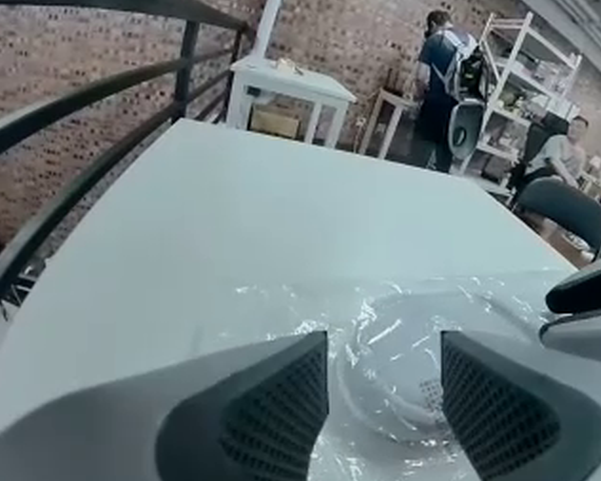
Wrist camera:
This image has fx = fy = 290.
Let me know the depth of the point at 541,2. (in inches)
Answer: Approx. 72.1 inches.
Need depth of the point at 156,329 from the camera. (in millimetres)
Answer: Approx. 173 millimetres.
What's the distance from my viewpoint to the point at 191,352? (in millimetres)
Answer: Approx. 167 millimetres.
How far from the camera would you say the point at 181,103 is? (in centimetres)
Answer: Approx. 112.7 centimetres.
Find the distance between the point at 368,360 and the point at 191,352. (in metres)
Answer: Approx. 0.107 metres.
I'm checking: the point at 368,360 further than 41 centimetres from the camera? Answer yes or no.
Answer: No.
